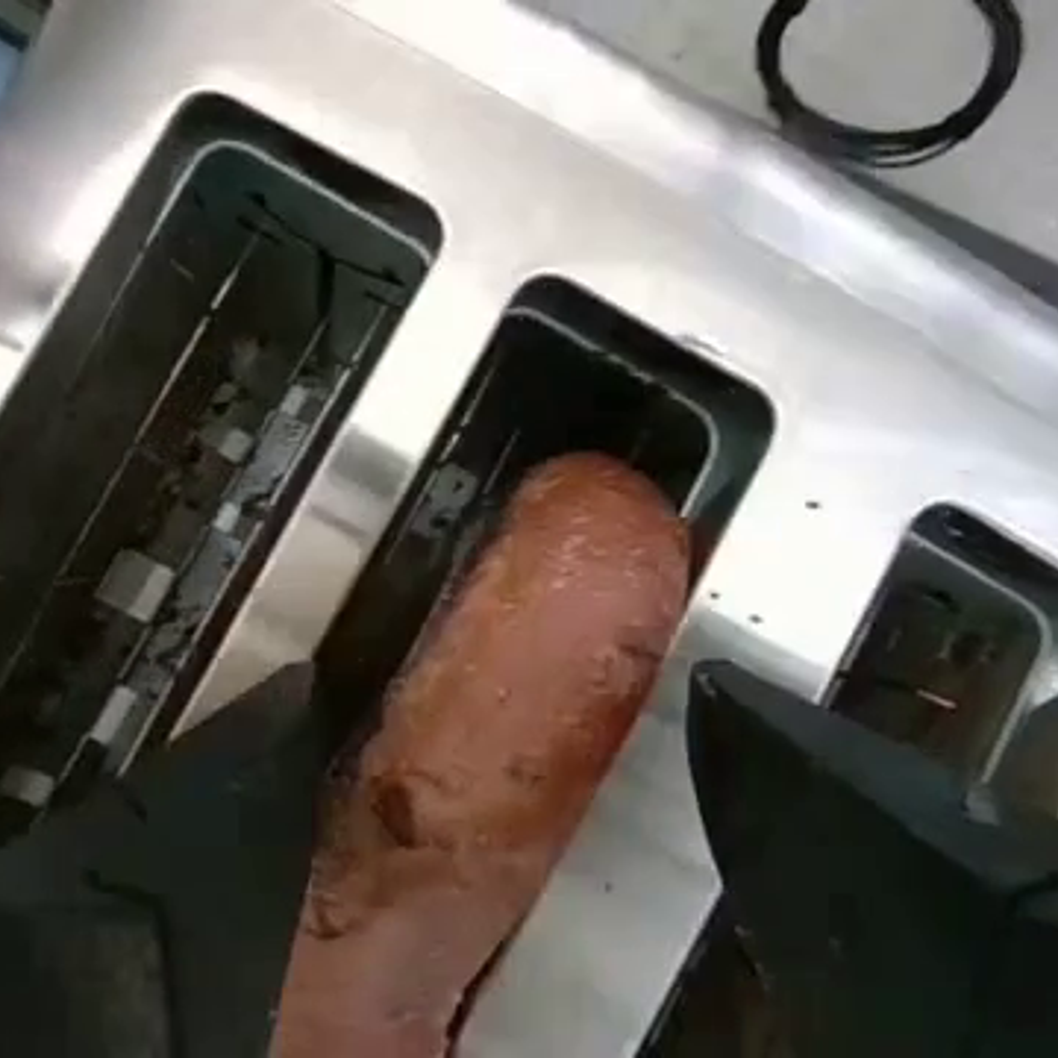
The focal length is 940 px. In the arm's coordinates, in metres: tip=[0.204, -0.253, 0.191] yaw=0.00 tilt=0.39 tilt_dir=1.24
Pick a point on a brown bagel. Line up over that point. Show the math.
Brown bagel: at (524, 677)
Spot straight below the gripper: (501, 688)
Error right in the picture ≈ 0.002 m
Error up in the picture ≈ 0.001 m
Picture right, in the arm's axes = (cos(yaw), sin(yaw)) = (cos(0.00), sin(0.00)) = (1.000, 0.000)
Picture up, in the arm's axes = (-sin(yaw), cos(yaw)) = (0.000, 1.000)
Move = error right × picture right + error up × picture up = 0.002 × (1.000, 0.000) + 0.001 × (0.000, 1.000) = (0.002, 0.001) m
Goal = tip + move = (0.204, -0.253) + (0.002, 0.001) = (0.206, -0.252) m
Length of the move = √(0.002² + 0.001²) = 0.002 m
Already lined up (within 0.02 m)? 0.002 < 0.02, so yes
